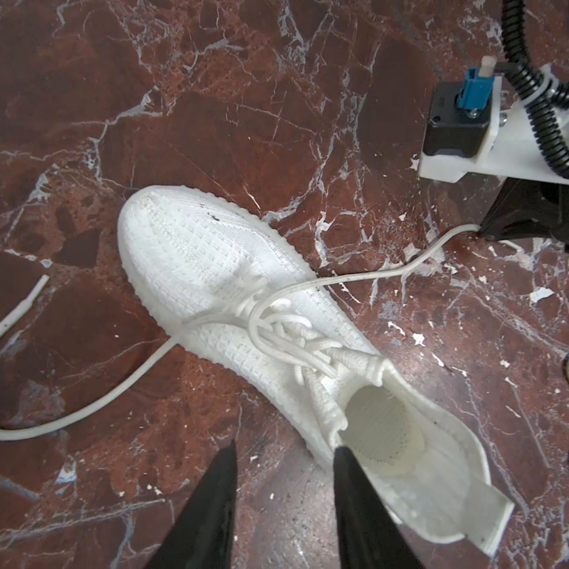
* **Euclidean distance to the off-white shoe near x=209, y=265 from fingertips:** 5.2 in.
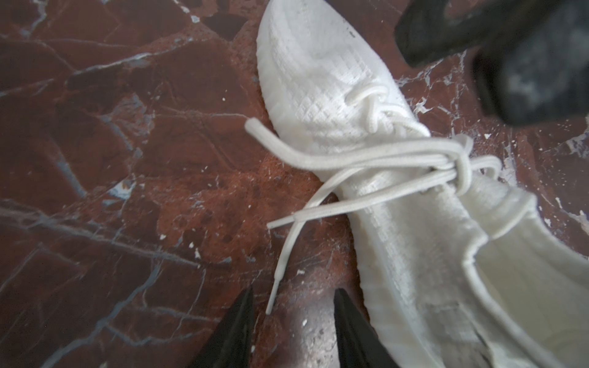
* **Euclidean distance to the off-white sneaker near x=475, y=286 from fingertips:** 2.7 in.
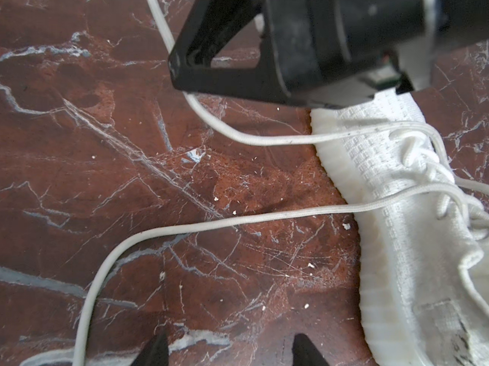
* **Euclidean distance to the off-white sneaker near x=467, y=327 from fingertips:** 4.6 in.
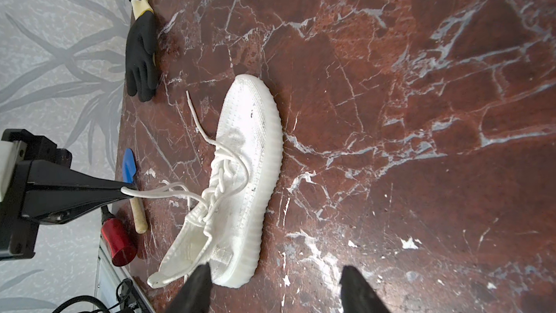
* **Euclidean distance to the shoe near x=219, y=238 from fingertips:** 8.2 in.
